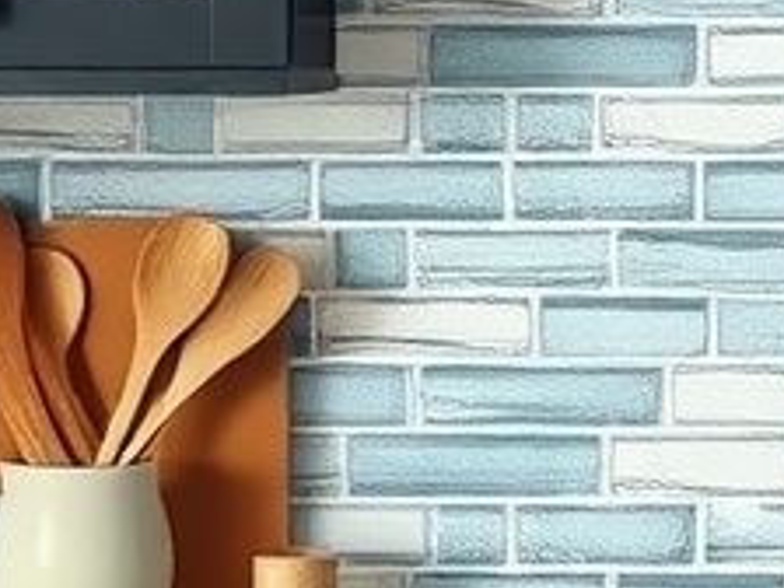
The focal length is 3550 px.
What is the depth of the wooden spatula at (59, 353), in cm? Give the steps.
Endpoints: (57, 248), (69, 462)
Physical size ~ 20.4 cm
Apparent size = sqrt((69 - 57)**2 + (462 - 248)**2) = 214 px
Distance = focal length * physical size / apparent size = 3550 * 20.4 / 214 = 338.4 cm
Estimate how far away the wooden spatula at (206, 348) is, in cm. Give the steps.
Endpoints: (279, 250), (141, 460)
Physical size ~ 23.8 cm
Apparent size = sqrt((279 - 141)**2 + (460 - 250)**2) = 251 px
Distance = focal length * physical size / apparent size = 3550 * 23.8 / 251 = 336.6 cm
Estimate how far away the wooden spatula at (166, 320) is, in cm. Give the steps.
Endpoints: (215, 222), (97, 460)
Physical size ~ 25.0 cm
Apparent size = sqrt((215 - 97)**2 + (460 - 222)**2) = 266 px
Distance = focal length * physical size / apparent size = 3550 * 25.0 / 266 = 333.6 cm
